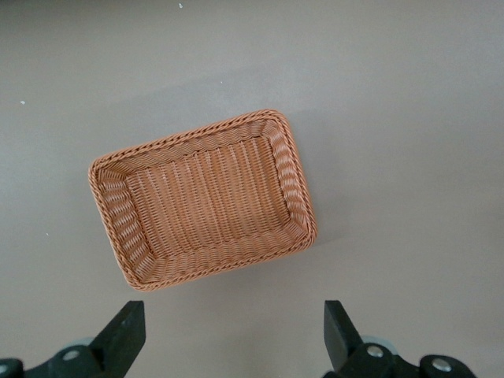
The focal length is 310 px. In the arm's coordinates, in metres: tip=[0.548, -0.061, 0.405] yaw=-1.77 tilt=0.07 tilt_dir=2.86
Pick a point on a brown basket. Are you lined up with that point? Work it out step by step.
Brown basket: at (209, 200)
Going straight down, the gripper lands at: (250, 191)
Error right in the picture ~ -0.076 m
Error up in the picture ~ -0.014 m
Picture right, in the arm's axes = (cos(yaw), sin(yaw)) = (cos(-1.77), sin(-1.77)) = (-0.198, -0.980)
Picture up, in the arm's axes = (-sin(yaw), cos(yaw)) = (0.980, -0.198)
Move = error right * picture right + error up * picture up = -0.076 * (-0.198, -0.980) + (-0.014) * (0.980, -0.198) = (0.001, 0.077) m
Goal = tip + move = (0.548, -0.061) + (0.001, 0.077) = (0.549, 0.016) m
Length of the move = sqrt(0.001**2 + 0.077**2) = 0.077 m
Lined up (within 0.02 m)? 0.077 >= 0.02, so no
